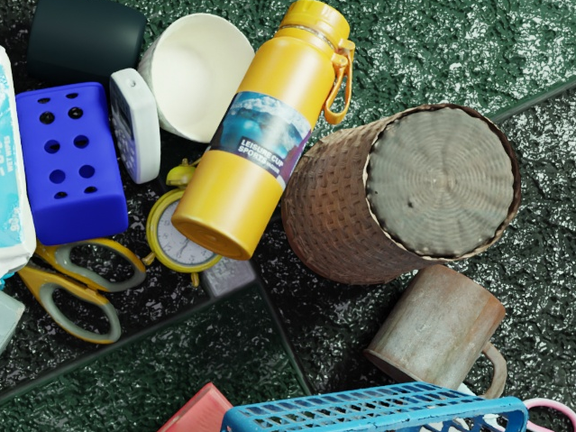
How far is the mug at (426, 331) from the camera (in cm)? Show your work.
Opposite edges: (363, 352), (501, 353)
True size across the line of sight ≈ 12.6 cm
Apparent size = √((501 - 363)² + (353 - 352)²) = 138 px
Focal length ≈ 830 px
Distance from the camera = focal length · true size / apparent size = 830 · 12.6 / 138 = 75.8 cm
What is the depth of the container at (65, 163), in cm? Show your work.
Opposite edges: (56, 86), (83, 240)
True size across the line of sight ≈ 13.8 cm
Apparent size = √((83 - 56)² + (240 - 86)²) = 156 px
Distance from the camera = focal length · true size / apparent size = 830 · 13.8 / 156 = 73.4 cm
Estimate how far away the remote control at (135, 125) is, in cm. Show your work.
Opposite edges: (128, 68), (142, 183)
True size across the line of sight ≈ 10.5 cm
Apparent size = √((142 - 128)² + (183 - 68)²) = 116 px
Distance from the camera = focal length · true size / apparent size = 830 · 10.5 / 116 = 75.1 cm
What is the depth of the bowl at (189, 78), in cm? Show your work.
Opposite edges: (221, 17), (161, 127)
True size across the line of sight ≈ 11.6 cm
Apparent size = √((221 - 161)² + (127 - 17)²) = 125 px
Distance from the camera = focal length · true size / apparent size = 830 · 11.6 / 125 = 77.0 cm
